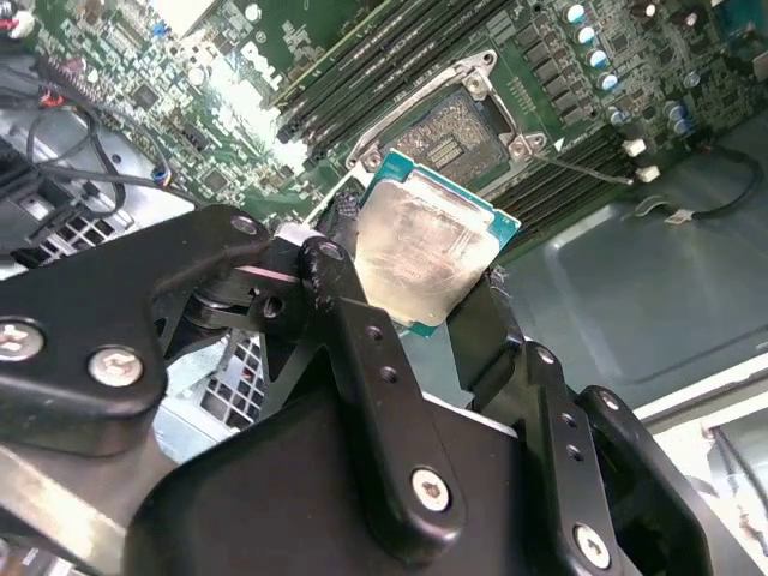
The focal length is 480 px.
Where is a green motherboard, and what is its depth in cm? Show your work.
Pixel: (259, 95)
Edge pixels: (142, 123), (738, 123)
Size in the image = 738 - 142 = 596 px
Physical size ≈ 34.3 cm
Distance from the camera = focal length × physical size / size in the image = 480 × 34.3 / 596 = 27.6 cm
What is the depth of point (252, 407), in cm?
34.0
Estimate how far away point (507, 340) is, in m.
0.125
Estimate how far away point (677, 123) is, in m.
0.263
